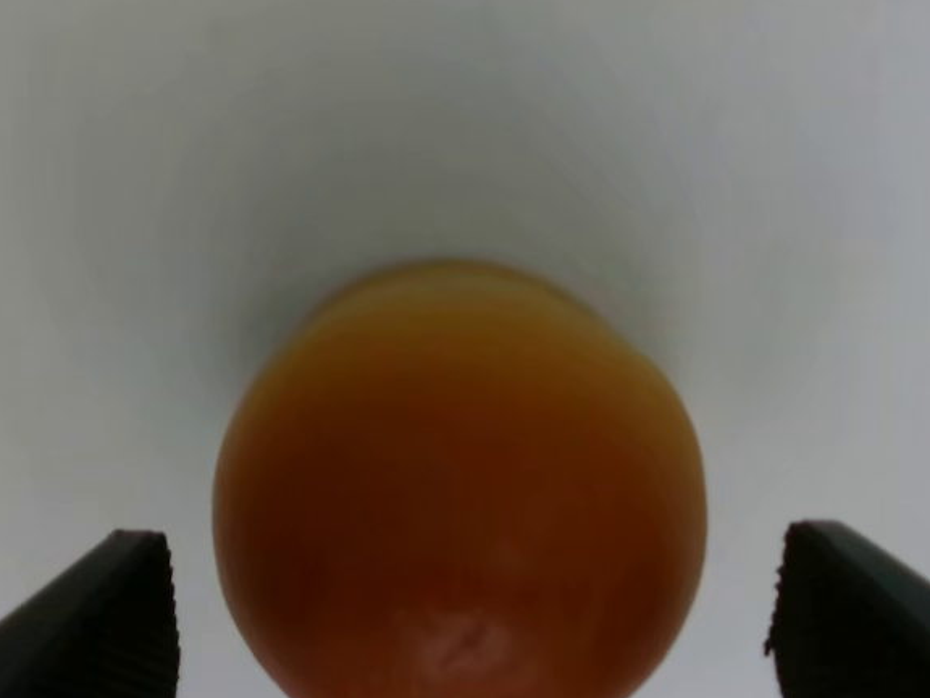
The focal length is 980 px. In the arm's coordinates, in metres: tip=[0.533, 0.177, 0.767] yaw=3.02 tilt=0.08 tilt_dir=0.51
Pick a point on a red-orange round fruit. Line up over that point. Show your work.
Red-orange round fruit: at (459, 487)
Spot straight below the gripper: (470, 562)
Error right in the picture ≈ -0.001 m
Error up in the picture ≈ 0.015 m
Picture right, in the arm's axes = (cos(yaw), sin(yaw)) = (cos(3.02), sin(3.02)) = (-0.993, 0.121)
Picture up, in the arm's axes = (-sin(yaw), cos(yaw)) = (-0.121, -0.993)
Move = error right · picture right + error up · picture up = -0.001 · (-0.993, 0.121) + 0.015 · (-0.121, -0.993) = (-0.001, -0.015) m
Target = tip + move = (0.533, 0.177) + (-0.001, -0.015) = (0.532, 0.162) m
Distance to move = √((-0.001)² + (-0.015)²) = 0.015 m
Lined up to begin with (within 0.02 m)? 0.015 < 0.02, so yes
